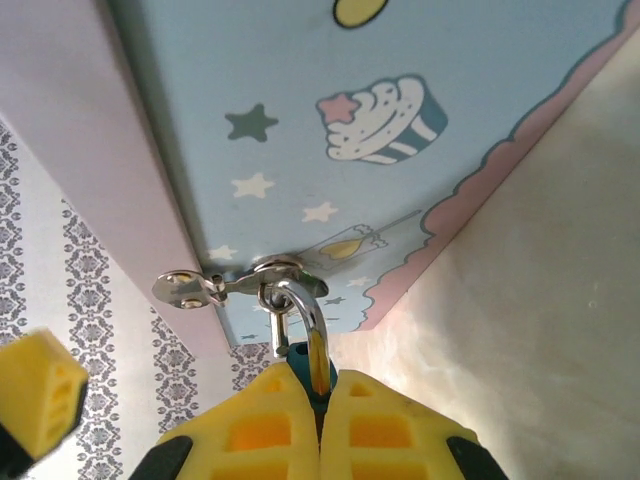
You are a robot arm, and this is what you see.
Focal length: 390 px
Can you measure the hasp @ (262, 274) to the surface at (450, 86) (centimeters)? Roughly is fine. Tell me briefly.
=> roughly 6 centimetres
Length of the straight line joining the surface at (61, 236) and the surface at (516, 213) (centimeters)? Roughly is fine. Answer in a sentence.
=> My estimate is 77 centimetres.
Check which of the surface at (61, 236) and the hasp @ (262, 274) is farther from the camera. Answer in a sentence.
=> The more distant is the surface at (61, 236).
